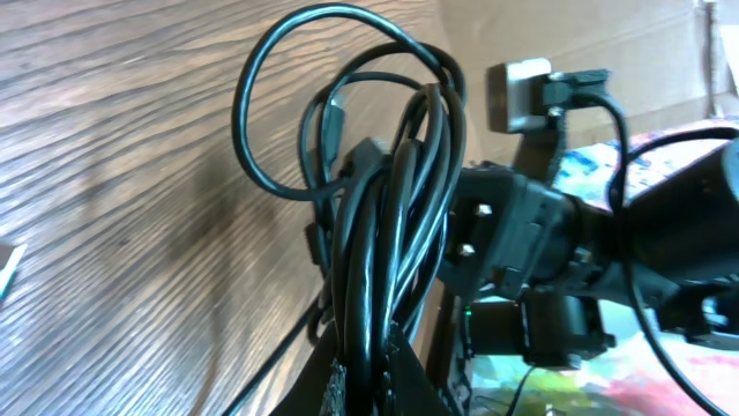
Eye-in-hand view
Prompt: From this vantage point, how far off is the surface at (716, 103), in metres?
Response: 0.730 m

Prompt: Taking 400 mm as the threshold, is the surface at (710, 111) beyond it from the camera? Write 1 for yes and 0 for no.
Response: 1

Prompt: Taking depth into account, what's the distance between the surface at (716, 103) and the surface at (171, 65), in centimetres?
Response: 95.8 cm

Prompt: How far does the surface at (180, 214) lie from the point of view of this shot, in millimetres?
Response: 182 mm

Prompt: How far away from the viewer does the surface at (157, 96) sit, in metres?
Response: 0.182 m

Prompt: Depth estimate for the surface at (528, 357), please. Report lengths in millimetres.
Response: 398 mm

